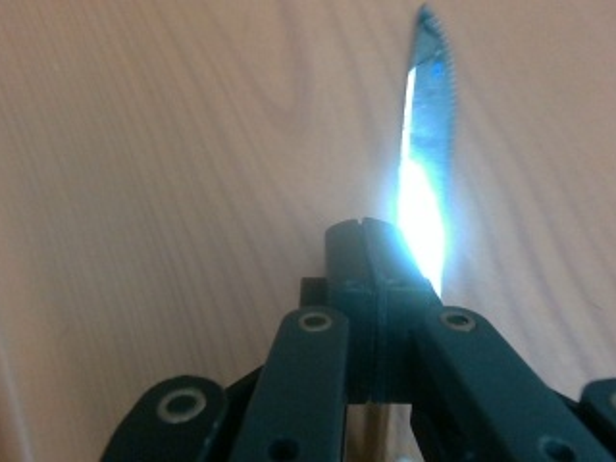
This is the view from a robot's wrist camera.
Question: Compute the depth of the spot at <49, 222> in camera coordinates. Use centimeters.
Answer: The depth is 14.3 centimeters.

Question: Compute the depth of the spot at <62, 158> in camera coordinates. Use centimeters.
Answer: The depth is 14.7 centimeters.

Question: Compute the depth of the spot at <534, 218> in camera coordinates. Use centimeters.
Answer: The depth is 12.7 centimeters.

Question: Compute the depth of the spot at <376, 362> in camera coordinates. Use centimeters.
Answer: The depth is 7.6 centimeters.

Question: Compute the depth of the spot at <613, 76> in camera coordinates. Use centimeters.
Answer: The depth is 13.4 centimeters.

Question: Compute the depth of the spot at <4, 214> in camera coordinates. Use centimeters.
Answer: The depth is 14.5 centimeters.

